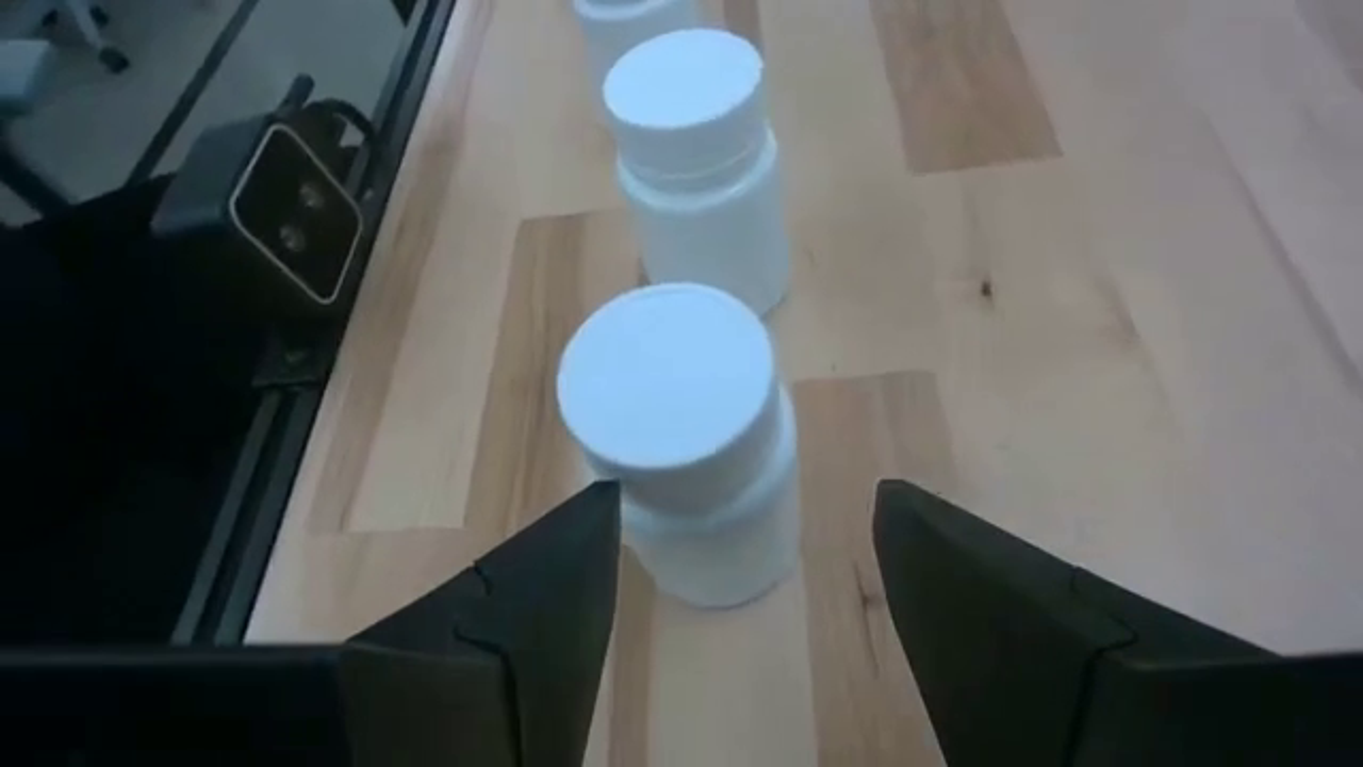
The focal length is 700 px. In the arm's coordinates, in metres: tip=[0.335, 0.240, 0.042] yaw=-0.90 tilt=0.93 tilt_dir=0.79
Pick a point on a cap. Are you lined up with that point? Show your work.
Cap: at (684, 84)
Spot straight below the gripper: (754, 529)
Offset right in the picture ~ -0.008 m
Offset up in the picture ~ 0.091 m
Picture right, in the arm's axes = (cos(yaw), sin(yaw)) = (cos(-0.90), sin(-0.90)) = (0.622, -0.783)
Picture up, in the arm's axes = (-sin(yaw), cos(yaw)) = (0.783, 0.622)
Move = offset right * picture right + offset up * picture up = -0.008 * (0.622, -0.783) + 0.091 * (0.783, 0.622) = (0.066, 0.063) m
New position = tip + move = (0.335, 0.240) + (0.066, 0.063) = (0.401, 0.303) m
Length of the move = sqrt(0.066**2 + 0.063**2) = 0.091 m
Lined up (within 0.02 m)? 0.091 >= 0.02, so no
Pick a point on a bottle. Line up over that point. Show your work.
Bottle: at (697, 167)
Spot straight below the gripper: (754, 529)
Offset right in the picture ~ -0.007 m
Offset up in the picture ~ 0.077 m
Picture right, in the arm's axes = (cos(yaw), sin(yaw)) = (cos(-0.90), sin(-0.90)) = (0.622, -0.783)
Picture up, in the arm's axes = (-sin(yaw), cos(yaw)) = (0.783, 0.622)
Move = offset right * picture right + offset up * picture up = -0.007 * (0.622, -0.783) + 0.077 * (0.783, 0.622) = (0.056, 0.053) m
New position = tip + move = (0.335, 0.240) + (0.056, 0.053) = (0.391, 0.293) m
Length of the move = sqrt(0.056**2 + 0.053**2) = 0.077 m
Lined up to begin with (within 0.02 m)? 0.077 >= 0.02, so no
